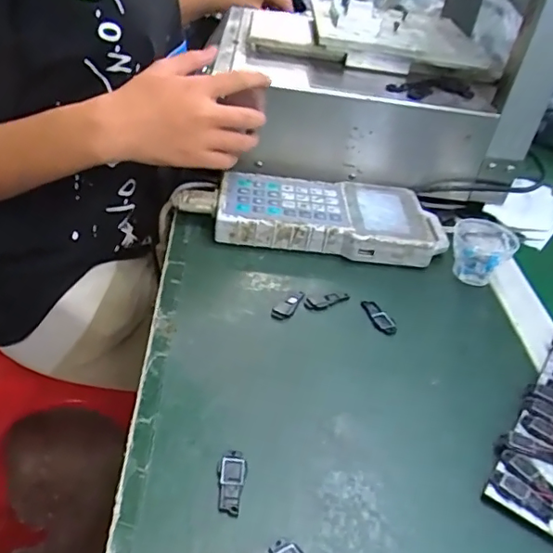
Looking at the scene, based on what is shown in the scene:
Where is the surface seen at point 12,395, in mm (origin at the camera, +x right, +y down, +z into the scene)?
(-360, 162, 772)

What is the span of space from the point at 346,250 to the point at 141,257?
331mm

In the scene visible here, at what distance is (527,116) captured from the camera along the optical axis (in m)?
0.55

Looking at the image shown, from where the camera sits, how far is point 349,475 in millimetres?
346

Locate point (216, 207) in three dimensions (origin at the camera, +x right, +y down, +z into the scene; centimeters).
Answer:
(-5.5, -6.3, 51.9)

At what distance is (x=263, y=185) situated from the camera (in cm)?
55.5

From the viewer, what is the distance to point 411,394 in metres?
0.40

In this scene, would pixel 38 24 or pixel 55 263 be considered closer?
pixel 38 24

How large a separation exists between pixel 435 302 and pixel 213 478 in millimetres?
257

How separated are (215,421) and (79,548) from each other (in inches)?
33.00

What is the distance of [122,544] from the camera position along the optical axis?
29.5 cm

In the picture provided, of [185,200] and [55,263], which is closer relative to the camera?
[185,200]

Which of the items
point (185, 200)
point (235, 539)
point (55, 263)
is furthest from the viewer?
point (55, 263)

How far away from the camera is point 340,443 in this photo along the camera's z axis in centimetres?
36.4

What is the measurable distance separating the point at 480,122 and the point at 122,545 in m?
0.49

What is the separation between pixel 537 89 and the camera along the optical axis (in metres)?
0.53

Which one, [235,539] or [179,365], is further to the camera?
[179,365]

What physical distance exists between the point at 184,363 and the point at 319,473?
0.404 ft

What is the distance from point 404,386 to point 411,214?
205 mm

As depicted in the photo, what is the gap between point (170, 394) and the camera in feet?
1.23

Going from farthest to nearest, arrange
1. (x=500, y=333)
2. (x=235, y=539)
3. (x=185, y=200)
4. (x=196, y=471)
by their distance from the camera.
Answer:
(x=185, y=200) > (x=500, y=333) > (x=196, y=471) > (x=235, y=539)

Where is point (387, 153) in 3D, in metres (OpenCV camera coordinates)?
(0.115, -0.128, 0.588)

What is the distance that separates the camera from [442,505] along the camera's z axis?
33.7 centimetres
